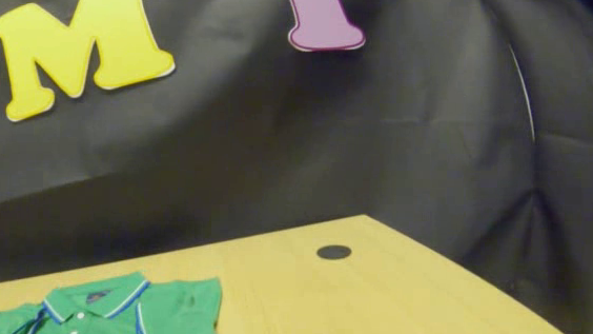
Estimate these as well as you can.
> Depth estimate for the surface at [219, 41], please. Tell me briefly.
The depth of the surface at [219, 41] is 56.6 centimeters.
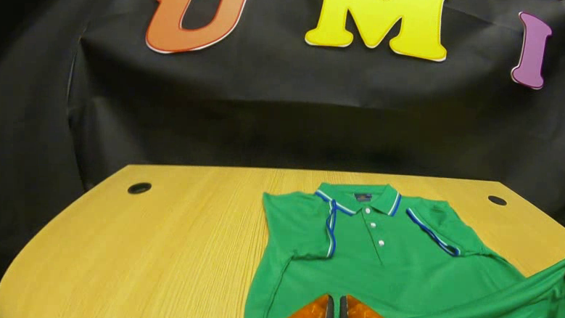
> Depth estimate for the surface at [444, 286], please. Tell me briefly.
The depth of the surface at [444, 286] is 16.2 centimeters.
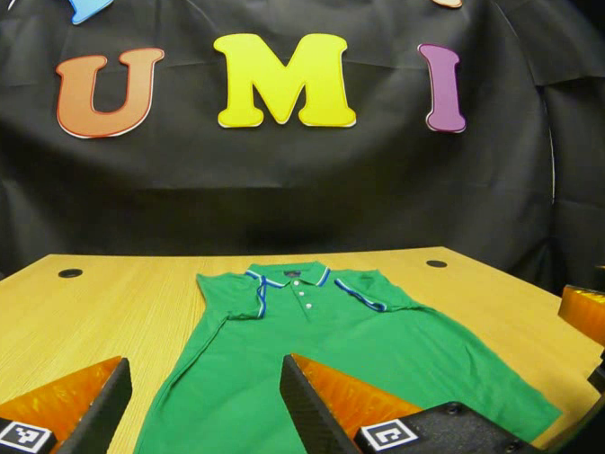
> Depth estimate for the green shirt at [253, 398], please. Tell me briefly.
The depth of the green shirt at [253, 398] is 22.6 centimeters.
